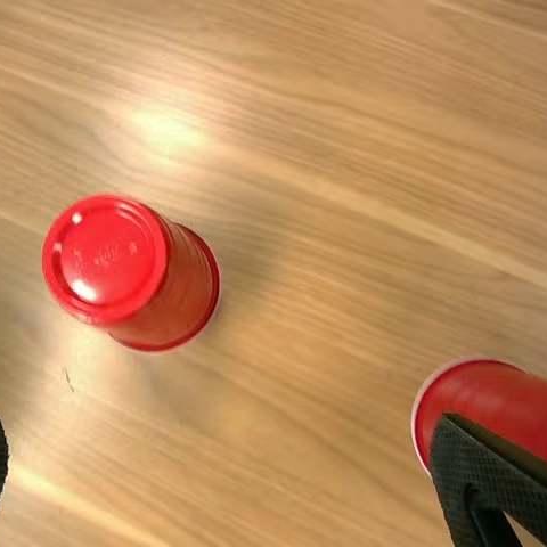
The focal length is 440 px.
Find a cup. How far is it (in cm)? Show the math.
Position in the image: (128, 270)
Edge pixels: (101, 328), (160, 216)
Size in pixels = sqrt((160 - 101)^2 + (328 - 216)^2) = 127 px
Real size ≈ 6.0 cm
Depth = focal length * real size / size in pixels = 440 * 6.0 / 127 = 20.8 cm
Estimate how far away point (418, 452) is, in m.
0.291
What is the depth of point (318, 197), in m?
0.319
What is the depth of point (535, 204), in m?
0.307
